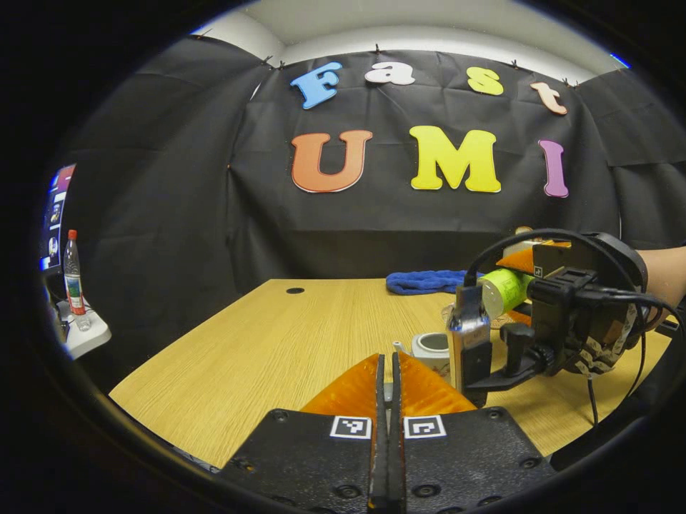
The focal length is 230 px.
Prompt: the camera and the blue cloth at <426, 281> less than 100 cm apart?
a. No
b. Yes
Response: b.

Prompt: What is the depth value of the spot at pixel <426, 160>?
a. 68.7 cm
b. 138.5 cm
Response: a.

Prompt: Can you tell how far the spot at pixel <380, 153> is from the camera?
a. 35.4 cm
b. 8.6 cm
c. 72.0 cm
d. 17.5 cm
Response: c.

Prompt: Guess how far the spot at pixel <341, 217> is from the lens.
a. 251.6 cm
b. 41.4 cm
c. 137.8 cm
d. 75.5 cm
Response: d.

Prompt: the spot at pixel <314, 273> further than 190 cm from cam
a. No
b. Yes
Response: a.

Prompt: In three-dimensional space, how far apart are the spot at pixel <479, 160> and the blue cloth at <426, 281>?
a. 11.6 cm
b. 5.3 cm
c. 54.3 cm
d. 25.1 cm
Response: c.

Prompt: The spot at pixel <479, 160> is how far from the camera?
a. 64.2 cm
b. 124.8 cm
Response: a.

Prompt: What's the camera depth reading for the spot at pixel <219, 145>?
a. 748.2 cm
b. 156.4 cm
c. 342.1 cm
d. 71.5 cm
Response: d.

